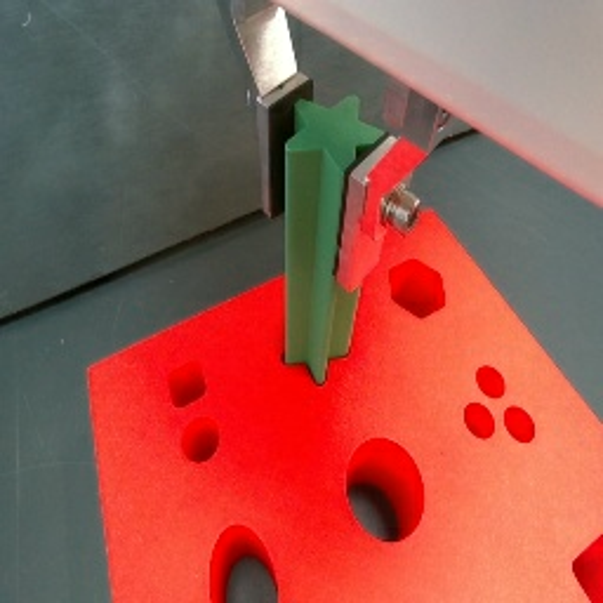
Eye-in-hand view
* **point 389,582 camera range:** 15 cm
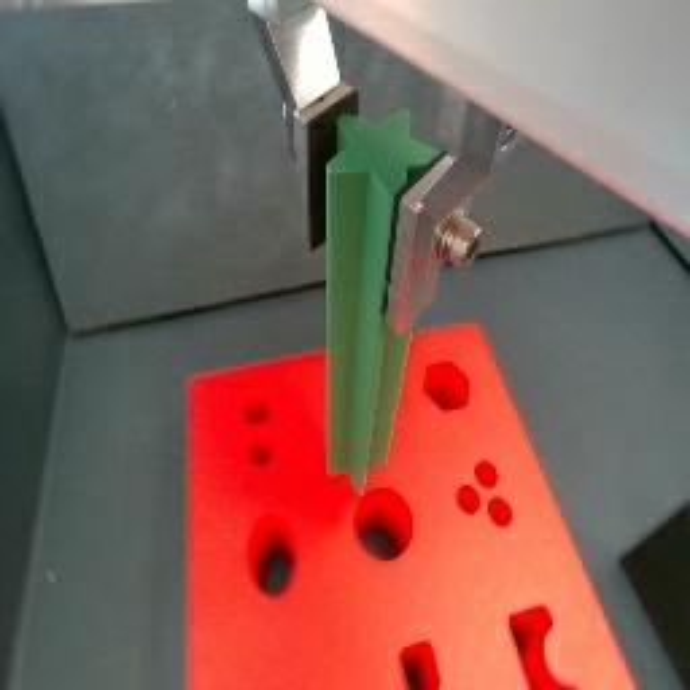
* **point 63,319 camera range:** 39 cm
